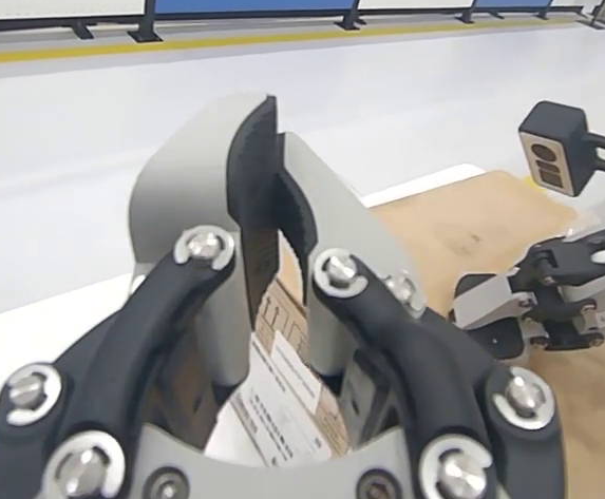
pixel x=458, y=140 camera range (m) = 2.30
front-most of pixel x=60, y=327, pixel x=72, y=73 = pixel x=60, y=327
Euclidean distance pixel x=458, y=140 to pixel x=27, y=32 (m) = 2.06
